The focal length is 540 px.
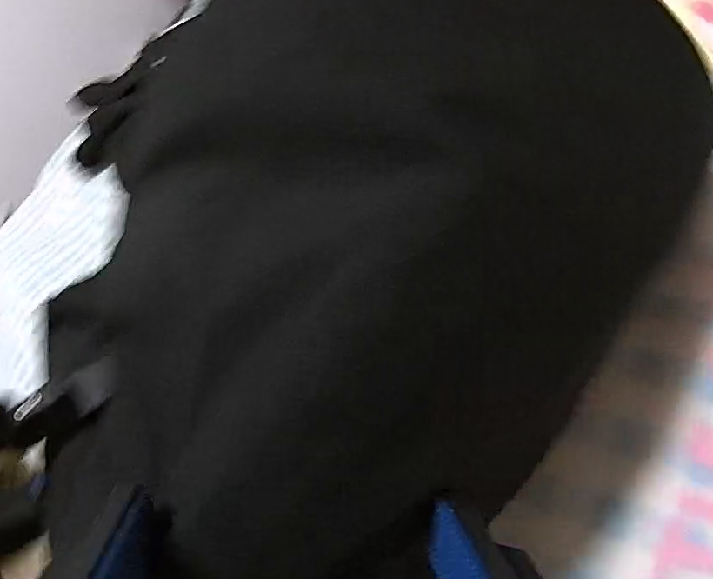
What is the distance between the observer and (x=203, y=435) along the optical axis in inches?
4.09

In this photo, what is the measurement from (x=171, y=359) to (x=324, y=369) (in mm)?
42

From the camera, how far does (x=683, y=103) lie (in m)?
0.114

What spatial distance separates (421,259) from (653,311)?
0.333ft

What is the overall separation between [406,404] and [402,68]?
66 mm

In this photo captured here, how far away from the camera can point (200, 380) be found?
0.110 metres

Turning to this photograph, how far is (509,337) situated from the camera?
4.10 inches

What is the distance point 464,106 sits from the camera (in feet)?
0.325

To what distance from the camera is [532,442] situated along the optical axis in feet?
0.386

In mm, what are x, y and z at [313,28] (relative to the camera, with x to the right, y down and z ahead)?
(-7, -56, 105)

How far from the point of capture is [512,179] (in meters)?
0.100

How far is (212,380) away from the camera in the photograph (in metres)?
0.108

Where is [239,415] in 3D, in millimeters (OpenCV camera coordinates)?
(-22, 24, 100)

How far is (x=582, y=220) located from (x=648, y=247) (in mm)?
26

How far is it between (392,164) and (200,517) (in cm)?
8.0

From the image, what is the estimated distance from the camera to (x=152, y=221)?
0.126 meters

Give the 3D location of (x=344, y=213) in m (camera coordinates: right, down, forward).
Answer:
(-0.002, -0.014, 0.101)

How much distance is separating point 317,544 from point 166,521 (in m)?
0.033
